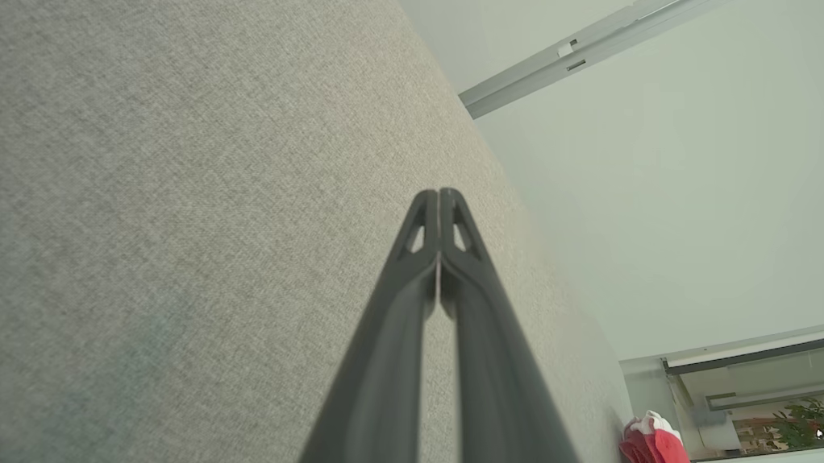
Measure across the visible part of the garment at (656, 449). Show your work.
Real size ≈ 6.7 cm
Edge pixels: (626, 457), (682, 444)
Size in the image = √((682 − 626)² + (457 − 444)²) = 57 px
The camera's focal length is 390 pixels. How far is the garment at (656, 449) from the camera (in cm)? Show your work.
Distance from the camera = focal length × real size ÷ size in the image = 390 × 6.7 ÷ 57 = 45.8 cm
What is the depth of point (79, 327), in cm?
11.4
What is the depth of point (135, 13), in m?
0.155
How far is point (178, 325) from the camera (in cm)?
13.5
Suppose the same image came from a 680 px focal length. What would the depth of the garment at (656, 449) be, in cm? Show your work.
Distance from the camera = focal length × real size ÷ size in the image = 680 × 6.7 ÷ 57 = 79.9 cm
